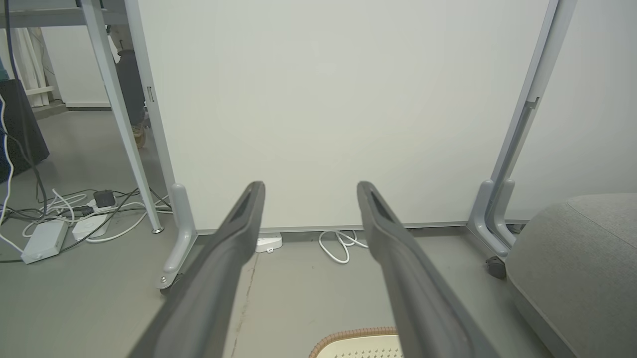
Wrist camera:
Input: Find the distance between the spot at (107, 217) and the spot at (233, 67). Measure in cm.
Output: 81.5cm or so.
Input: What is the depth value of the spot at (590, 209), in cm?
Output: Approximately 44.9cm.
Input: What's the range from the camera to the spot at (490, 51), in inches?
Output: 23.7in, roughly.
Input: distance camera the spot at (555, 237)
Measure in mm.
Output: About 474mm.
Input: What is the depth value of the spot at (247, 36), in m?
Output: 0.551m or so.
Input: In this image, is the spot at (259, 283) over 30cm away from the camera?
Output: Yes.
